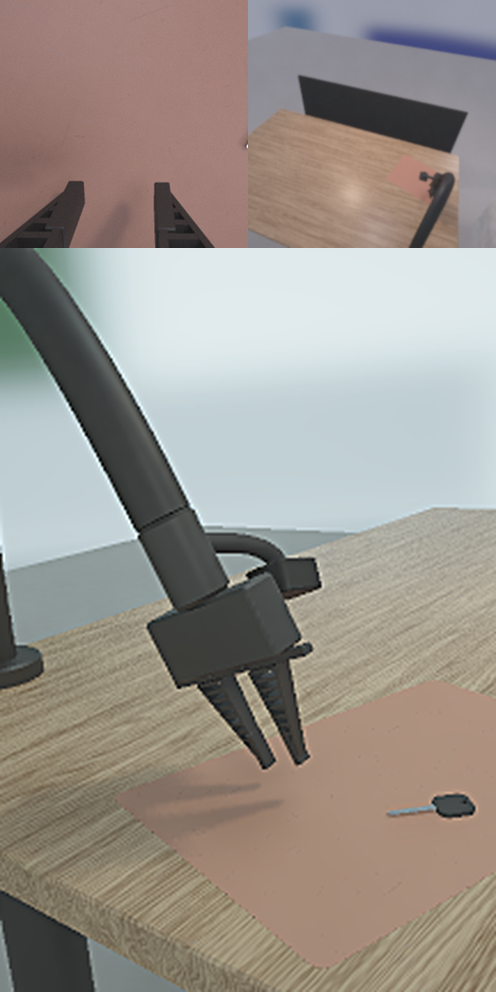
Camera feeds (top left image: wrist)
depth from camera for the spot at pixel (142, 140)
129 mm
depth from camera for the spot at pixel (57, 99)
116 mm
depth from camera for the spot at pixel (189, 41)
128 mm
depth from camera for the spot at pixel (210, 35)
131 mm
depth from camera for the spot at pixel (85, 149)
123 mm
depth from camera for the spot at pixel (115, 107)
123 mm
